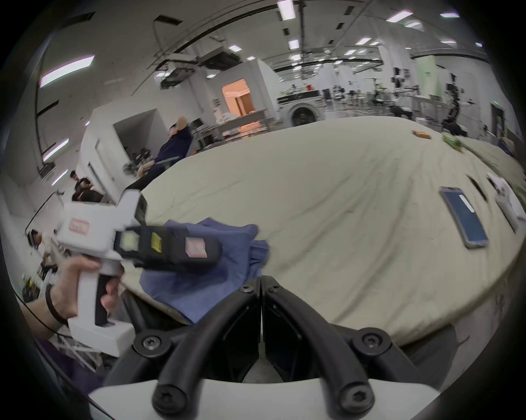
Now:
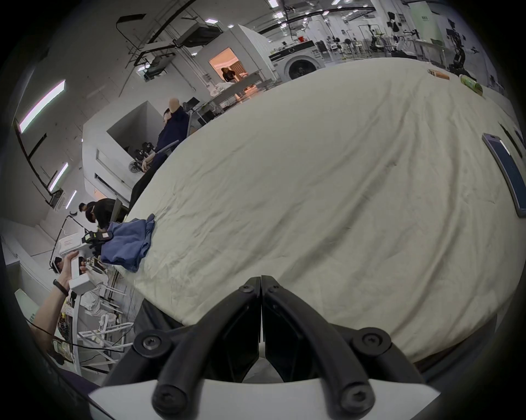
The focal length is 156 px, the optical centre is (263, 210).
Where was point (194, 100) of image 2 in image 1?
[199, 122]
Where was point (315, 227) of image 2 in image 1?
[286, 247]
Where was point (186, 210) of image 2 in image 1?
[183, 223]
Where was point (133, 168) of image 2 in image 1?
[126, 170]
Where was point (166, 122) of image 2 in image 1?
[171, 136]
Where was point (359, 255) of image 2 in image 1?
[314, 267]
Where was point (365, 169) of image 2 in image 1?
[328, 213]
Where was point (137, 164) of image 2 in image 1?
[131, 167]
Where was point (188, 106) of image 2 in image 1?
[193, 126]
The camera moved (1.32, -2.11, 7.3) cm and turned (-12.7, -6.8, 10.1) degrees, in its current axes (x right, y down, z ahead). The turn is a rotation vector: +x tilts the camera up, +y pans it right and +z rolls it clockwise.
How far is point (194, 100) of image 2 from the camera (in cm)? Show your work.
Same point in image 1: (199, 122)
Lens distortion: too large to triangulate
Estimated depth ≈ 482.8 cm
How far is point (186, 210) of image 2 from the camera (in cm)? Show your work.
Same point in image 1: (183, 223)
Lens distortion: too large to triangulate
Estimated depth ≈ 33.4 cm
